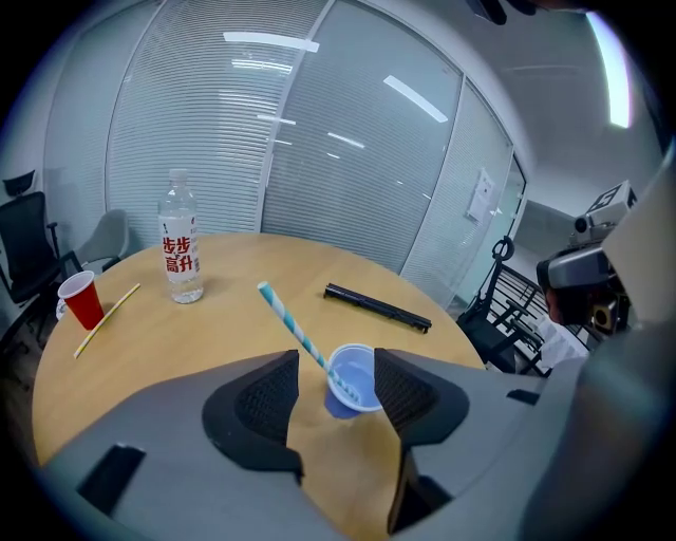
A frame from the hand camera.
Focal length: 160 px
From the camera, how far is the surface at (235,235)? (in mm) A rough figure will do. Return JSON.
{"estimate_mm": 581}

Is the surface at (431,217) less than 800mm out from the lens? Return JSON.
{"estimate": false}

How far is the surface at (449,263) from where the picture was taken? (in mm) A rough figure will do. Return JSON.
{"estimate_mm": 1426}

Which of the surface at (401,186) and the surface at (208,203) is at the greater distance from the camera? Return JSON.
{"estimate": "surface at (401,186)"}

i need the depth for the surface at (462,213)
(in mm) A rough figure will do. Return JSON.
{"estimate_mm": 1162}

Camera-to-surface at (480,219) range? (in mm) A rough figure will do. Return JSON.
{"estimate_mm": 1271}

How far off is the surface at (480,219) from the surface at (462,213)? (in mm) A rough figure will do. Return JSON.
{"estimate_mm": 372}

